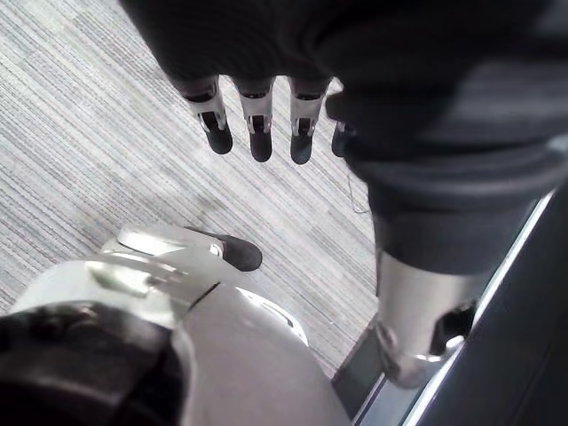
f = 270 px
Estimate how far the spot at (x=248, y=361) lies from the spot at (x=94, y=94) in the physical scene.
24.8 inches.
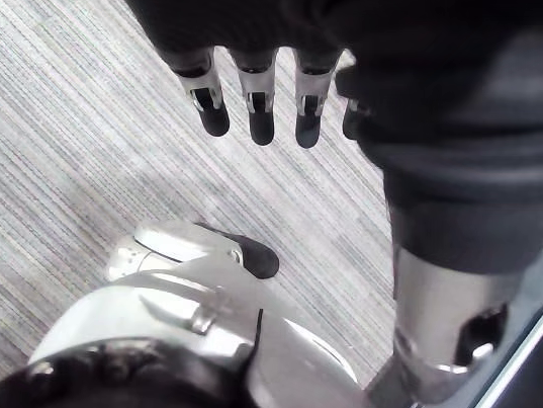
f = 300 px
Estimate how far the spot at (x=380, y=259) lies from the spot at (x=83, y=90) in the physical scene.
24.7 inches.
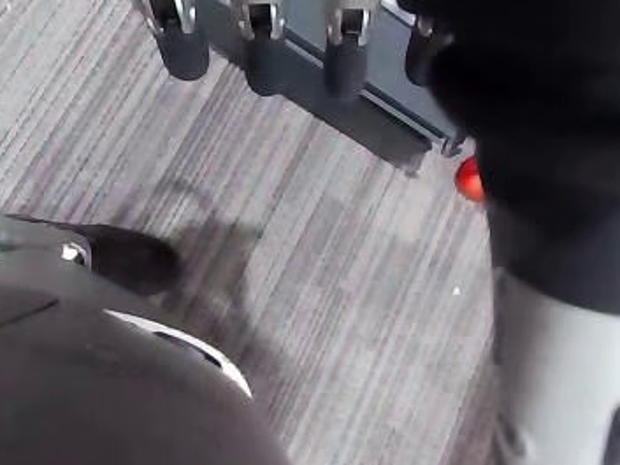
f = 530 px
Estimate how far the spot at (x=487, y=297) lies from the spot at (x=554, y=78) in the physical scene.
26.4 inches.
